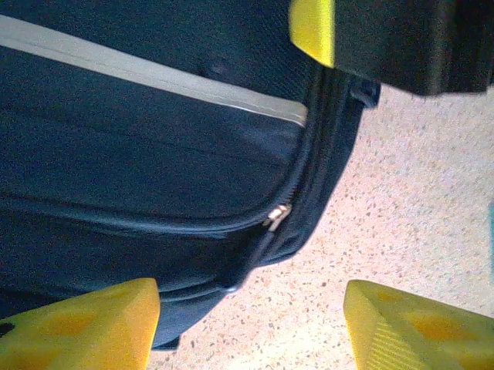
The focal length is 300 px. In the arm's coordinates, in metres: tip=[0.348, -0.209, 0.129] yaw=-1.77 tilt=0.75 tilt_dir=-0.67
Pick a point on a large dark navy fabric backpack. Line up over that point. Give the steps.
Large dark navy fabric backpack: at (197, 192)
Going straight down, the gripper lands at: (212, 277)
Offset right in the picture: about -0.011 m
Offset up in the picture: about 0.035 m
Picture right, in the arm's axes = (cos(yaw), sin(yaw)) = (cos(-1.77), sin(-1.77)) = (-0.198, -0.980)
Picture up, in the arm's axes = (-sin(yaw), cos(yaw)) = (0.980, -0.198)
Move = offset right * picture right + offset up * picture up = -0.011 * (-0.198, -0.980) + 0.035 * (0.980, -0.198) = (0.036, 0.004) m
Target = tip + move = (0.348, -0.209) + (0.036, 0.004) = (0.384, -0.205) m
Distance to move = sqrt(0.036^2 + 0.004^2) = 0.036 m
Lined up before moving (within 0.02 m)? 0.036 >= 0.02, so no
